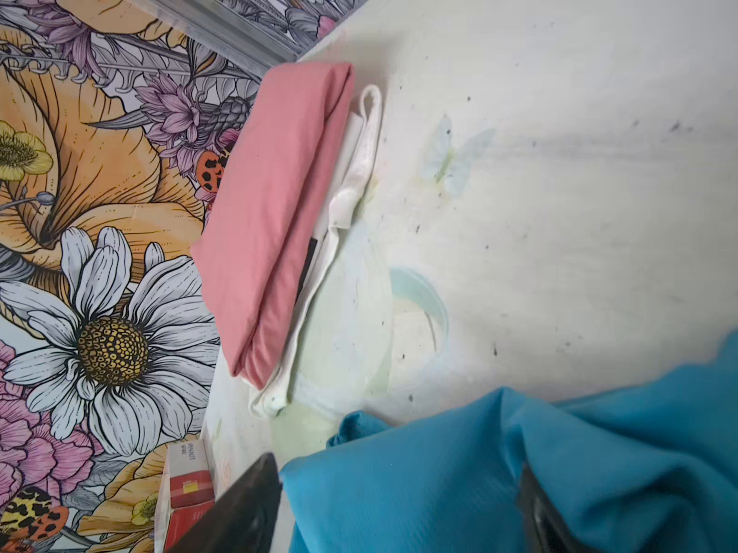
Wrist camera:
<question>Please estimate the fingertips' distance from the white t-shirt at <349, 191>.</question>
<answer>6.6in in a straight line.</answer>
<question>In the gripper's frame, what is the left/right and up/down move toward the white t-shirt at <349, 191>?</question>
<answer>The gripper should go 1.5in to the left and 1.9in up.</answer>
